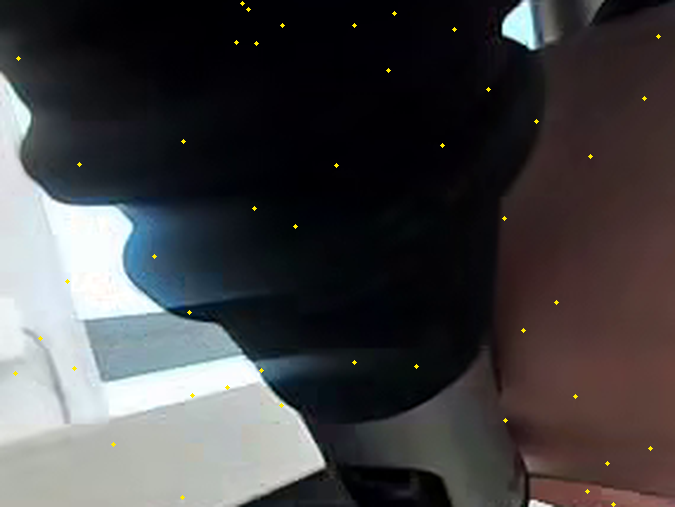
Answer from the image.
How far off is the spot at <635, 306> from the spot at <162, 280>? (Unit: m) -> 0.056 metres.
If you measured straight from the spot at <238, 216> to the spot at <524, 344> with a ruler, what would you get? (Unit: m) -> 0.050 metres.
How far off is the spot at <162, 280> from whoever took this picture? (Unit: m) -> 0.070 metres.
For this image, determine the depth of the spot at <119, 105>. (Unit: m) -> 0.058 metres.
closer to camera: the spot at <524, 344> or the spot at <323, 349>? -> The spot at <323, 349>.
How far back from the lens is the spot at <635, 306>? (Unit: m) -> 0.089 metres.
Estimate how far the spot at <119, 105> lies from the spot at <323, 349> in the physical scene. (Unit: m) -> 0.031 metres.
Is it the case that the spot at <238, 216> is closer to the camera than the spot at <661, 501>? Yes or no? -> Yes.
